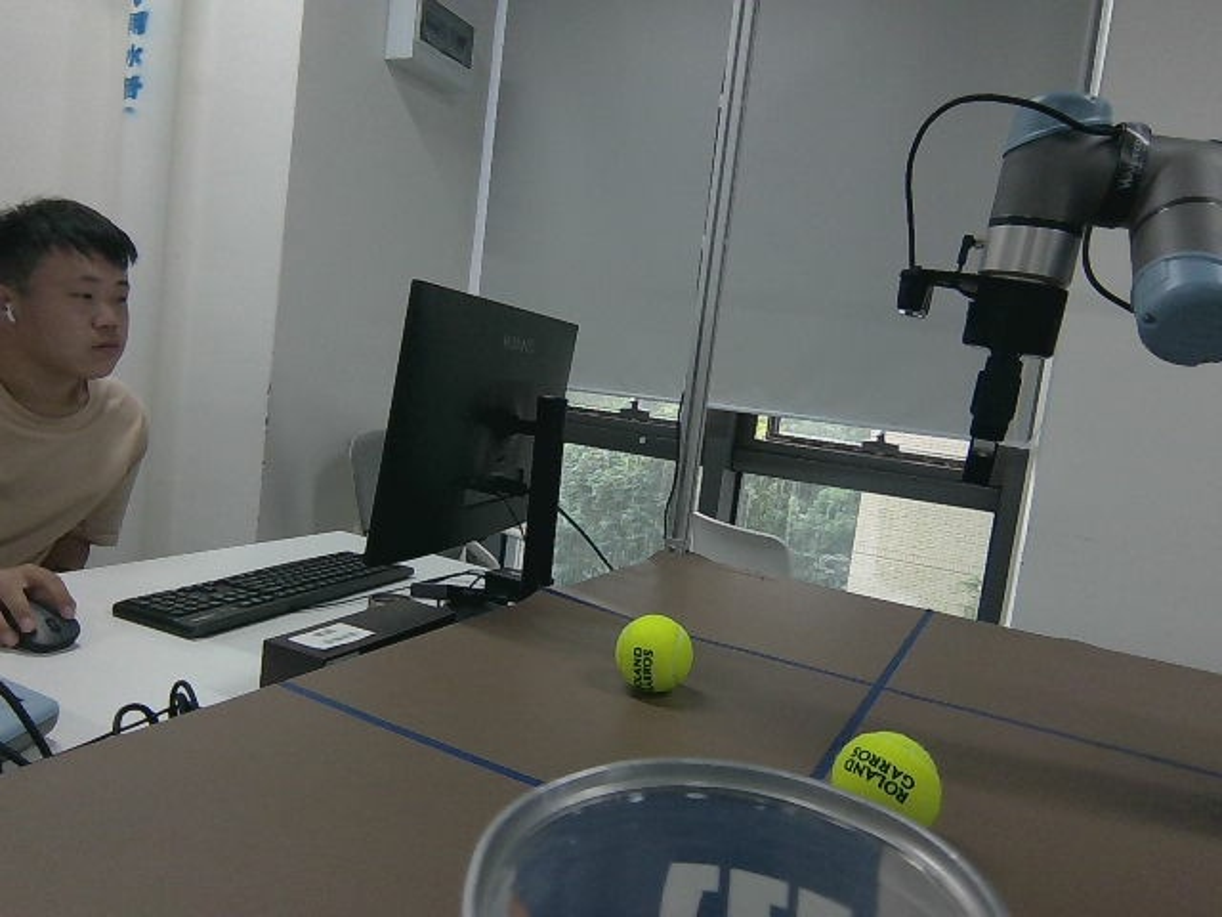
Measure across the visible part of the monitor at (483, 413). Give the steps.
Physical size ≈ 31.2 cm
Edge pixels: (461, 544), (502, 305)
Apparent size = √((502 - 461)² + (544 - 305)²) = 242 px
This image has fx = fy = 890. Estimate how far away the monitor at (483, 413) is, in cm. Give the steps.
Depth = focal length × physical size / apparent size = 890 × 31.2 / 242 = 114.7 cm
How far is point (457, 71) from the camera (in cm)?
257.0
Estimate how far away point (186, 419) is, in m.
2.277
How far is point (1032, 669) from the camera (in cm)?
101.0
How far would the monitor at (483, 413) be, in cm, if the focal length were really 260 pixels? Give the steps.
Depth = focal length × physical size / apparent size = 260 × 31.2 / 242 = 33.5 cm
